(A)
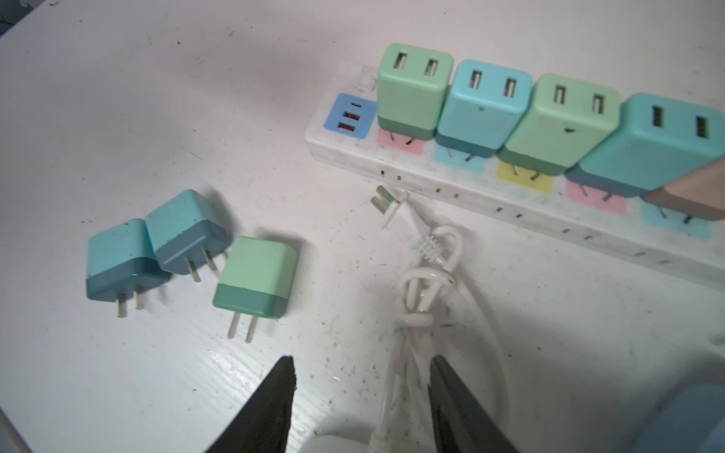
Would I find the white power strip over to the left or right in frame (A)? right
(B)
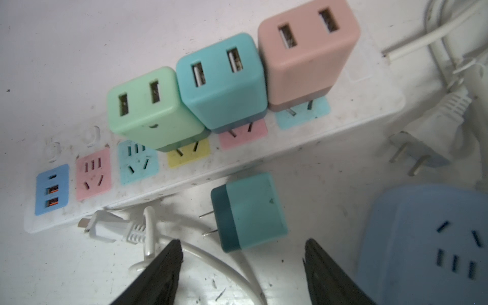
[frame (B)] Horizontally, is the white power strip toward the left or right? right
